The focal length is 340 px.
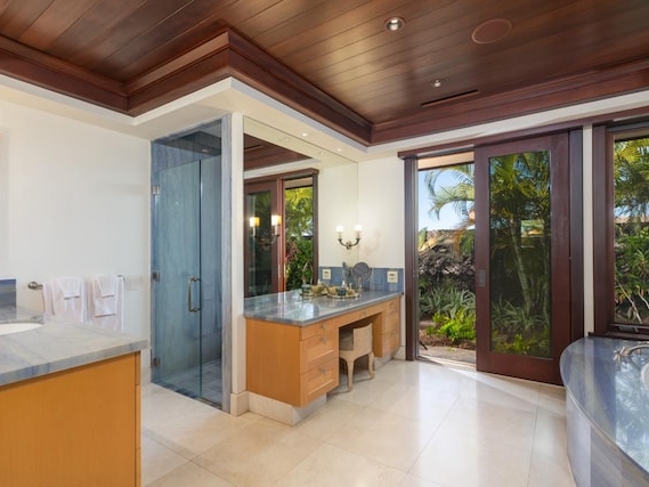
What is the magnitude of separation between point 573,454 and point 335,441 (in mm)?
1350

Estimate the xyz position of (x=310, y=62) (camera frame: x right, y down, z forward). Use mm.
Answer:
(-94, -1263, 2402)

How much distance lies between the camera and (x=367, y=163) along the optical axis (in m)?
4.14

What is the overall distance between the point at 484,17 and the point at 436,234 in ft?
9.96

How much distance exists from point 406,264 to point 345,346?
49.8 inches

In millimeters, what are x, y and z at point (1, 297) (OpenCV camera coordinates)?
(-2163, 359, 2351)

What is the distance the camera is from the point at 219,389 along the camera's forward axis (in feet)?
9.28

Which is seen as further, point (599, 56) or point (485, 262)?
point (485, 262)

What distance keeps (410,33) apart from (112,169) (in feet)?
8.51

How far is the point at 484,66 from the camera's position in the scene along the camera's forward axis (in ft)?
8.11

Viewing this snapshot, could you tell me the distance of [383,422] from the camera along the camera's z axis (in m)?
2.47

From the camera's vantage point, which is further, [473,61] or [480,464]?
[473,61]

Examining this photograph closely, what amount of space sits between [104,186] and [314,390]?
7.89 feet

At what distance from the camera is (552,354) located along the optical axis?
3058mm

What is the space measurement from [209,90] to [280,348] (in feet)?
6.07

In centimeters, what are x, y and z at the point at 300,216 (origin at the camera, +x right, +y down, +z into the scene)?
(-26, -30, 373)

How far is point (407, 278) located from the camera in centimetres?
384

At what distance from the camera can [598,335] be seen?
2.83 m

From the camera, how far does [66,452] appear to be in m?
1.22

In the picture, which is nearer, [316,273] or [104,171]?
[104,171]

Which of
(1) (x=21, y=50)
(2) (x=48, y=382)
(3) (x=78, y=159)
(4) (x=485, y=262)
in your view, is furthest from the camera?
(4) (x=485, y=262)

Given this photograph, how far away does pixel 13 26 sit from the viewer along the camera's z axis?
2002 mm

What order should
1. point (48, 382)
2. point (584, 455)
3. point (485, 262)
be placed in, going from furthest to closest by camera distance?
point (485, 262)
point (584, 455)
point (48, 382)
